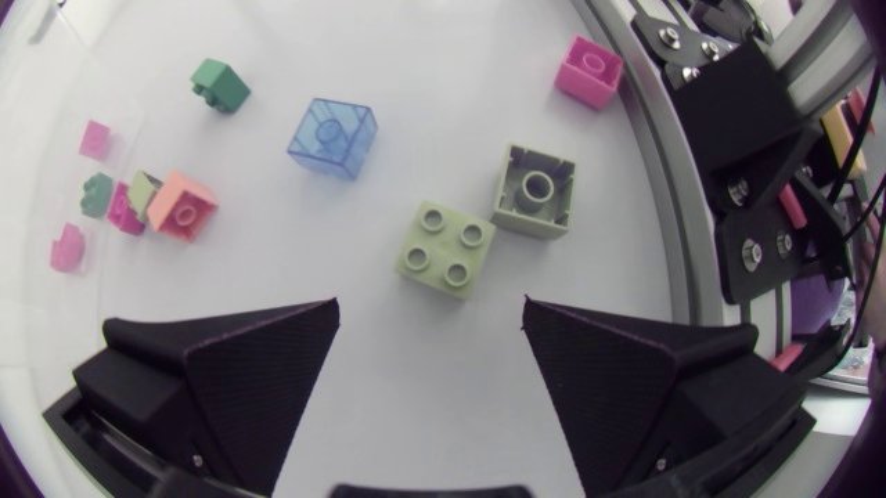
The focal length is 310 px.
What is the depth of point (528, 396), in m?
0.121
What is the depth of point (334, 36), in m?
0.178
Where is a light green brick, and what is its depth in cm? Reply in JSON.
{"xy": [533, 194], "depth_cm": 13.2}
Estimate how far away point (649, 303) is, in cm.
12.6
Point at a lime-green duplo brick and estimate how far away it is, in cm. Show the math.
Position in the image: (445, 251)
Endpoints: (409, 234), (482, 263)
Span in pixels = sqrt((482 - 409)^2 + (263 - 234)^2) = 79 px
Physical span ≈ 3.0 cm
Depth = focal length * physical span / span in pixels = 310 * 3.0 / 79 = 11.8 cm
